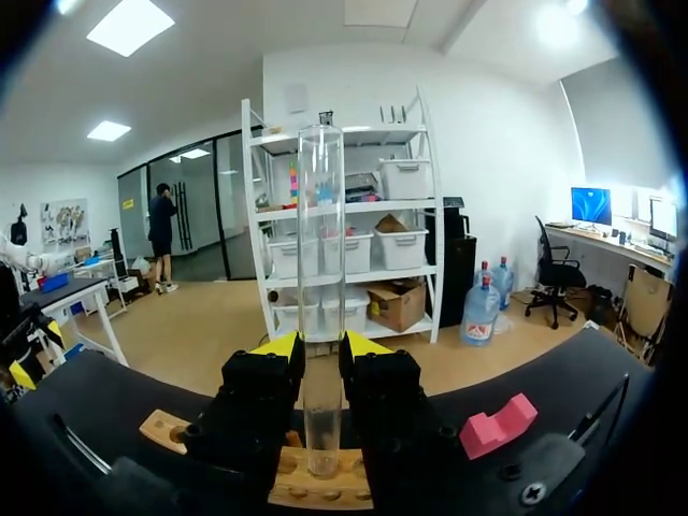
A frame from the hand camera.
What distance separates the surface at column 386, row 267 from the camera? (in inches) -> 52.5 in.
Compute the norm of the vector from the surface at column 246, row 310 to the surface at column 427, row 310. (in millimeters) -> 1785 mm.
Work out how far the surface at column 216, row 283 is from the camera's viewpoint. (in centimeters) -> 317.4 cm.
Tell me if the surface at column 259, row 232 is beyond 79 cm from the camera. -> Yes.
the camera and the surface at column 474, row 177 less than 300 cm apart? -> Yes.
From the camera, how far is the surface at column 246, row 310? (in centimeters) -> 227.7 cm.
